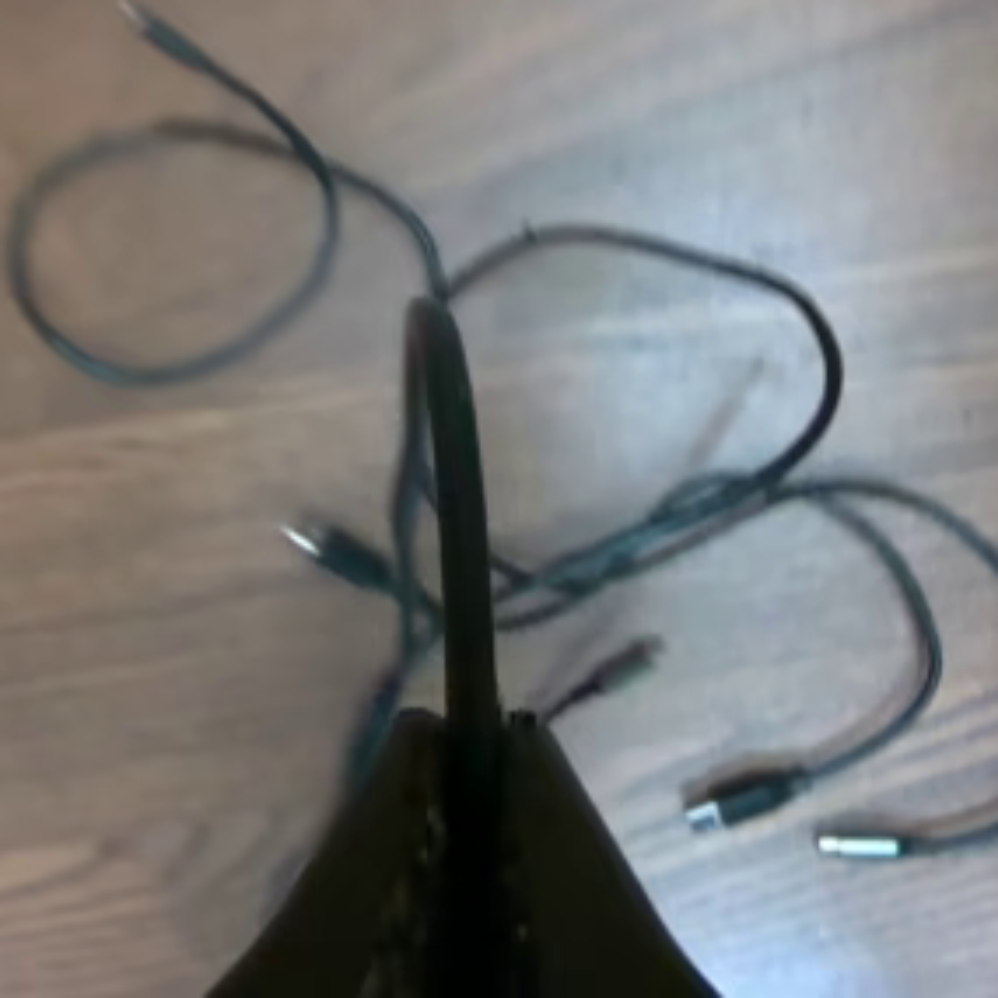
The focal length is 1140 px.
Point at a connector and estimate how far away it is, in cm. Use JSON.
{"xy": [751, 793], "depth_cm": 43.1}
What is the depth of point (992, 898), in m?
0.427
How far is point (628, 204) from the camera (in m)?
0.447
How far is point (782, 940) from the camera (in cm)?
43.1
